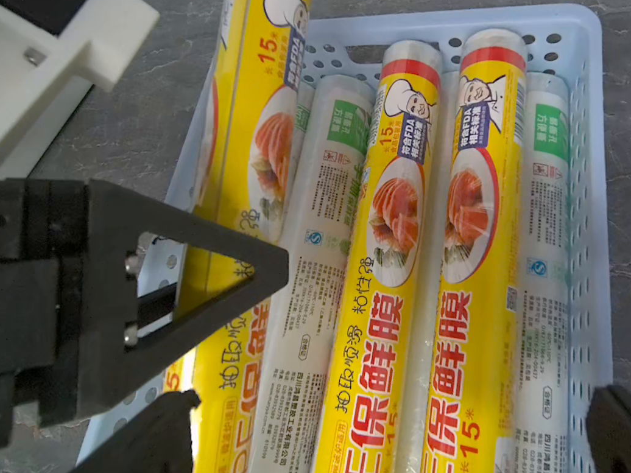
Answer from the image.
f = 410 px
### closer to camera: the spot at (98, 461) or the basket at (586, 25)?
The spot at (98, 461).

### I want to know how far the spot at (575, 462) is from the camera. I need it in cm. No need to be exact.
About 19 cm.

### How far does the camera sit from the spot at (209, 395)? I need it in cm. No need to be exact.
About 18 cm.

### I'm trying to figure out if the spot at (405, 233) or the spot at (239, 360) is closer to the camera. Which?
The spot at (239, 360).

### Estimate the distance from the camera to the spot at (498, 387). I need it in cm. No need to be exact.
About 18 cm.

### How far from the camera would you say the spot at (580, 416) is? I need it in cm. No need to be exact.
About 18 cm.

